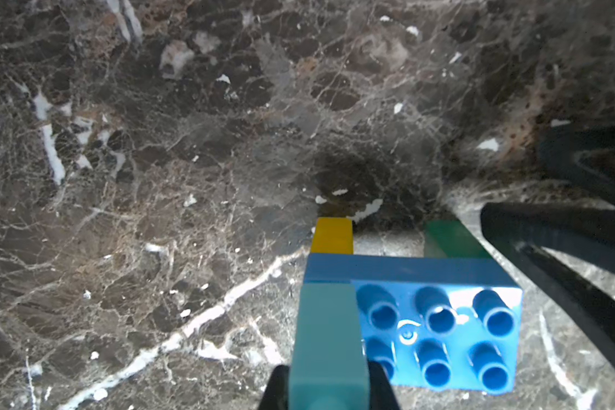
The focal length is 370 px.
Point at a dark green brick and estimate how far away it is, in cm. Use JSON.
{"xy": [451, 240], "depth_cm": 13.9}
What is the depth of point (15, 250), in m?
0.181
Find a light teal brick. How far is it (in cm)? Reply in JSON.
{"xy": [329, 335], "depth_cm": 8.3}
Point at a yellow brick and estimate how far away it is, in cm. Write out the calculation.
Position in the image: (331, 236)
Edges: (313, 235), (353, 235)
Span in the image = 353 - 313 = 40 px
True span ≈ 1.6 cm
Distance from the camera = focal length × true span / span in the image = 370 × 1.6 / 40 = 14.8 cm
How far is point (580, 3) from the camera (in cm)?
14.4
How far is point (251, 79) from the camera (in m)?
0.158
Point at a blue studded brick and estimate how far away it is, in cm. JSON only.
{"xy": [434, 335], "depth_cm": 10.8}
